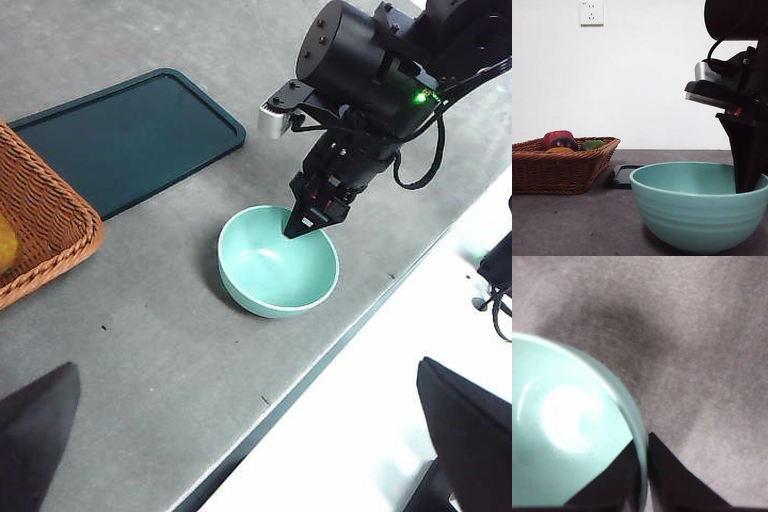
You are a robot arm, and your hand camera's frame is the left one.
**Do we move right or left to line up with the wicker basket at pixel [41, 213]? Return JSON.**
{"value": "left"}

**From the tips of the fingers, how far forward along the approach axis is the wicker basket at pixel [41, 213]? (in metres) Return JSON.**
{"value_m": 0.330}

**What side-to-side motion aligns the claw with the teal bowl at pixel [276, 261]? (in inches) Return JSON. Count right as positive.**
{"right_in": 1.1}

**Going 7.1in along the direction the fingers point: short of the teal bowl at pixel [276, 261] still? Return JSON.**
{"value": true}

